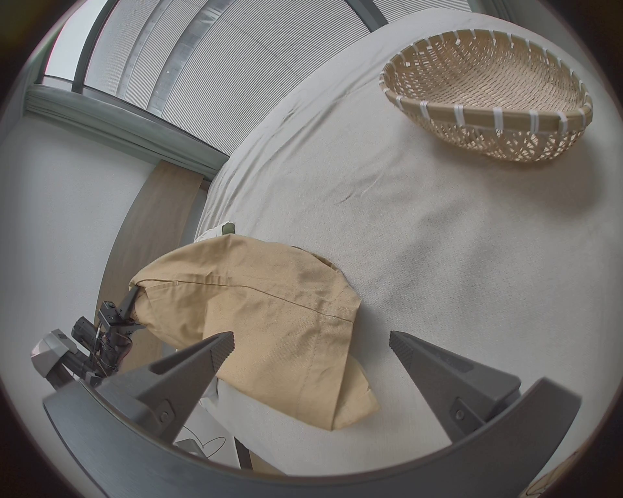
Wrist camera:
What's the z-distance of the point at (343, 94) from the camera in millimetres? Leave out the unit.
326
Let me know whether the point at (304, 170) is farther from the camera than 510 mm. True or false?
false
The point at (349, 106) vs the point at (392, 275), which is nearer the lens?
point at (392, 275)
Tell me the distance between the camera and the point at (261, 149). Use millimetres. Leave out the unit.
573
